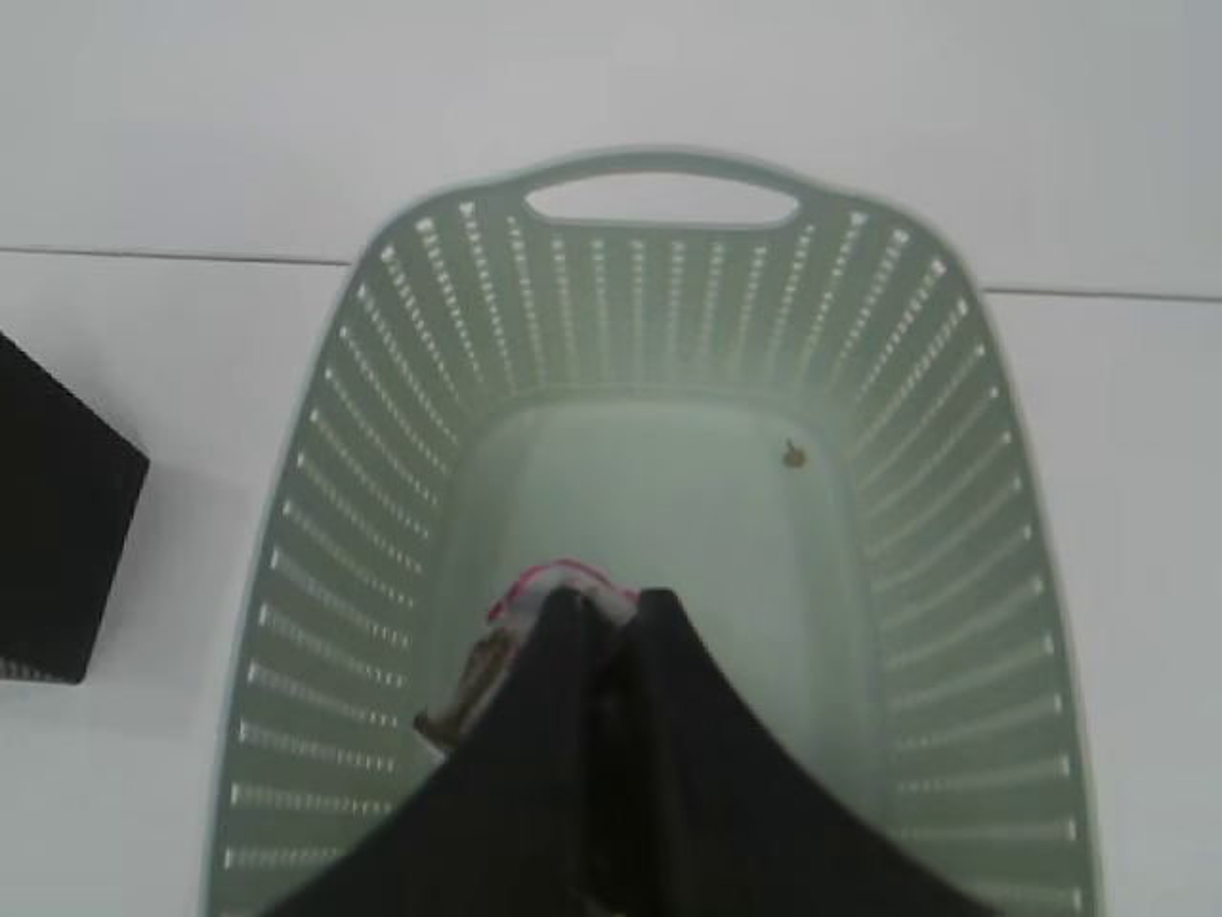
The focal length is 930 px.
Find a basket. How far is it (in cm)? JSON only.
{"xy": [361, 384], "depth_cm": 22.7}
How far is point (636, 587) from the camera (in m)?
0.28
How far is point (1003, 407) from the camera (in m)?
0.20
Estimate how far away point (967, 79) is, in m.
0.36
